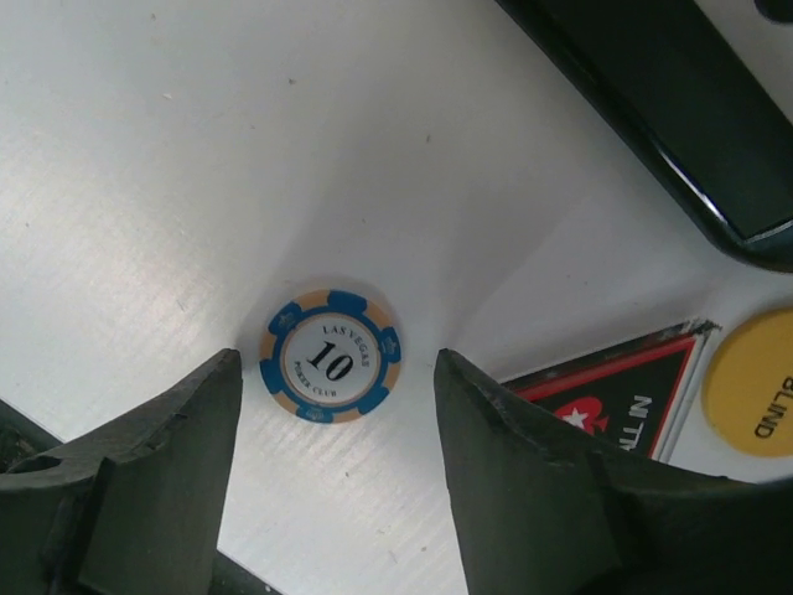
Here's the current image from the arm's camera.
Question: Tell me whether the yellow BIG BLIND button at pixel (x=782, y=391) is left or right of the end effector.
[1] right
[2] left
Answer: 1

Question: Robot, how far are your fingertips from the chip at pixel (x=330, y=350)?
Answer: 0.005 m

